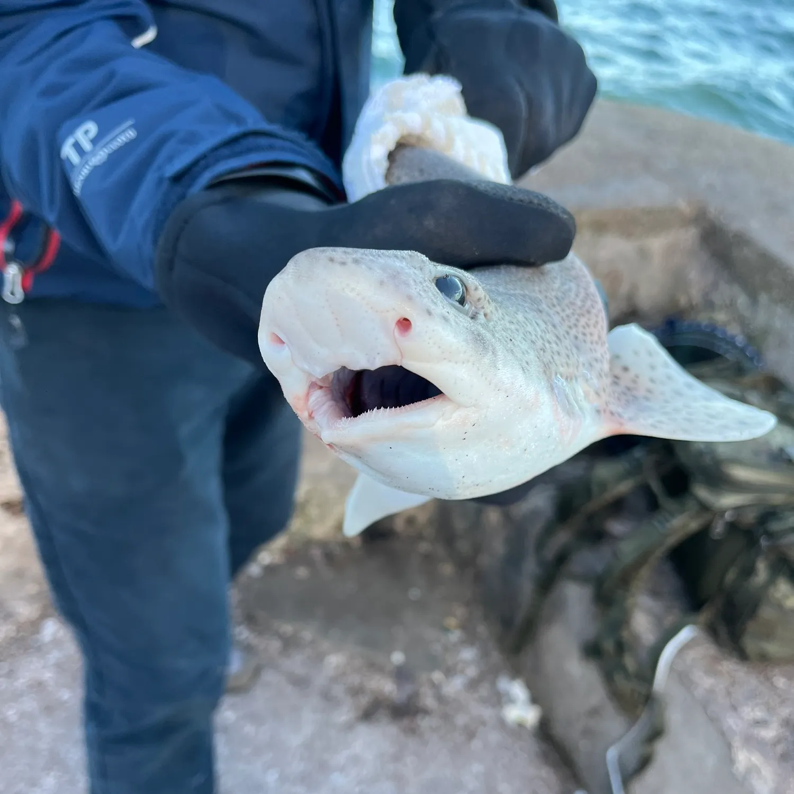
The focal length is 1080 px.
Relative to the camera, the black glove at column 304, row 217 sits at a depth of 49 cm.
